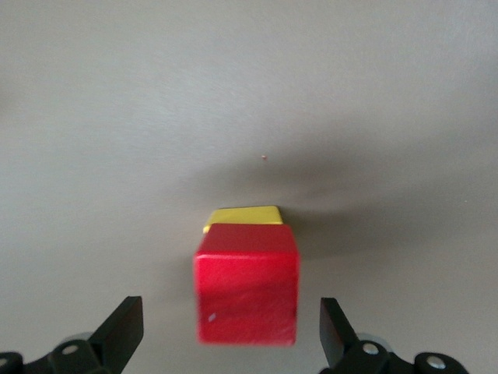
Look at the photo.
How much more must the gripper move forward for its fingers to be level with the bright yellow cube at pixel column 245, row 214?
6.6 cm
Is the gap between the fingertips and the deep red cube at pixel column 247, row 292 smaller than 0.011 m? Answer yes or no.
no
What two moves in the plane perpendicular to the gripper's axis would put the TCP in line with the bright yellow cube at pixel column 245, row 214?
right: 0.6 cm and up: 3.8 cm
